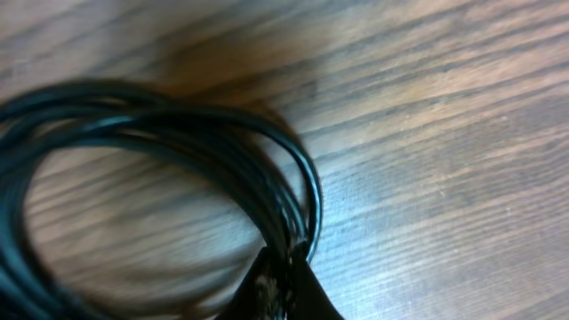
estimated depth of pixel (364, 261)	12 centimetres
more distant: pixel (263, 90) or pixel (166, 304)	pixel (166, 304)
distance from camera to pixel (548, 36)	9 centimetres
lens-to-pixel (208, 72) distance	8 centimetres
